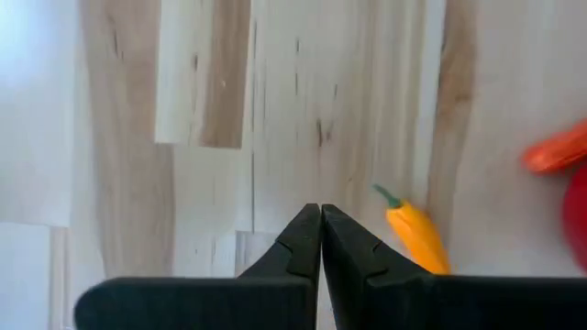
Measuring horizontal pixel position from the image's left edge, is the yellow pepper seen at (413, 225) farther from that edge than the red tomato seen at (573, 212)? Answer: no
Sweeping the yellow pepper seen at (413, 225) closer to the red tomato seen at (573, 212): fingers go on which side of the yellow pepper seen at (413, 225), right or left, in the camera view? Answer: left
